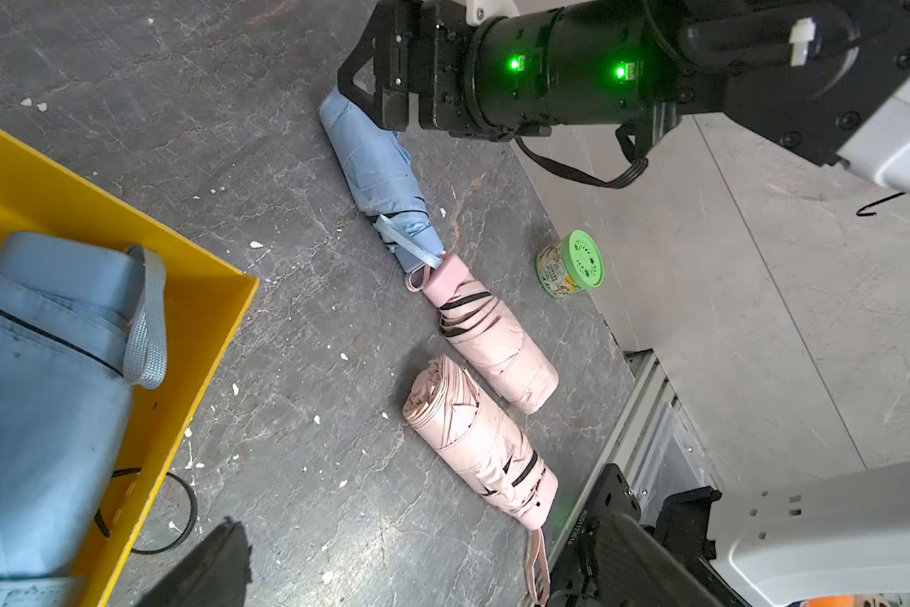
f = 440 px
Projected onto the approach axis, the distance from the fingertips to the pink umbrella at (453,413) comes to 212 millimetres.
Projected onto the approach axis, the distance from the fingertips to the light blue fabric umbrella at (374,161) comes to 319 millimetres.
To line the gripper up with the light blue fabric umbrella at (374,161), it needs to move 41 millimetres to the left.
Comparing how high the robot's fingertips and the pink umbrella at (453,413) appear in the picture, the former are lower.
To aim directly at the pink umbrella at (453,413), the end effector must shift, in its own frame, down.
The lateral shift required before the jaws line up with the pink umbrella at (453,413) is 24 millimetres to the right.
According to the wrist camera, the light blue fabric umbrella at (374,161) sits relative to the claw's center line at 17 millimetres up.
